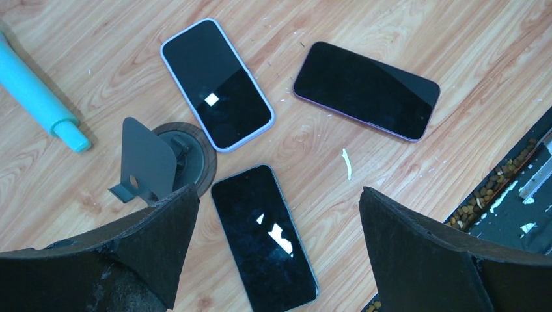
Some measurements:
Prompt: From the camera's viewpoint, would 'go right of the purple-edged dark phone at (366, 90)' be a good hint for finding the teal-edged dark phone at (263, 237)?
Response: no

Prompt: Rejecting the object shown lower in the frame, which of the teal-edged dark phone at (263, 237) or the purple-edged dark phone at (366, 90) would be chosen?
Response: the purple-edged dark phone

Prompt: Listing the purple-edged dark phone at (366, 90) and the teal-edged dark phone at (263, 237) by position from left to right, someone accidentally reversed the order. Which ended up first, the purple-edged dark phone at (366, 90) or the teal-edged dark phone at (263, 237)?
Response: the purple-edged dark phone

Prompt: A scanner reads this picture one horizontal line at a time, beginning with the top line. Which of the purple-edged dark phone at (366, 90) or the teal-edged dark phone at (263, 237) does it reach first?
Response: the purple-edged dark phone

